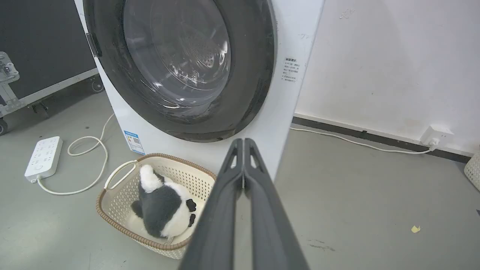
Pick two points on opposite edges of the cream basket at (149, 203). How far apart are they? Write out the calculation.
True size ≈ 25.3 cm
Endpoints: (134, 239), (171, 156)
Size in the image = √((171 − 134)² + (239 − 156)²) = 91 px
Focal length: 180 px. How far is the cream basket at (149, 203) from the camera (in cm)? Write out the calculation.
Depth = focal length × true size / size in the image = 180 × 25.3 / 91 = 50.0 cm
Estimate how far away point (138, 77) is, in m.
0.514
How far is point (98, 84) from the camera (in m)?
1.202
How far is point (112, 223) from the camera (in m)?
0.416
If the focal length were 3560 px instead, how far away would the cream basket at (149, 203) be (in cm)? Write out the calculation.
Depth = focal length × true size / size in the image = 3560 × 25.3 / 91 = 989.8 cm
